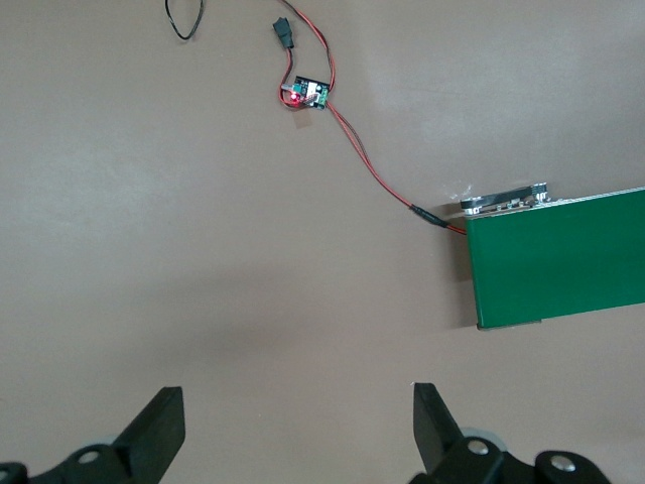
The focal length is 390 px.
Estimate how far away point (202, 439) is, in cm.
64.1
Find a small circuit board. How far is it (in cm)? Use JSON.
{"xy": [312, 91], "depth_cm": 53.7}
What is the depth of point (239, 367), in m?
0.619
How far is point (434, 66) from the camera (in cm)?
53.5
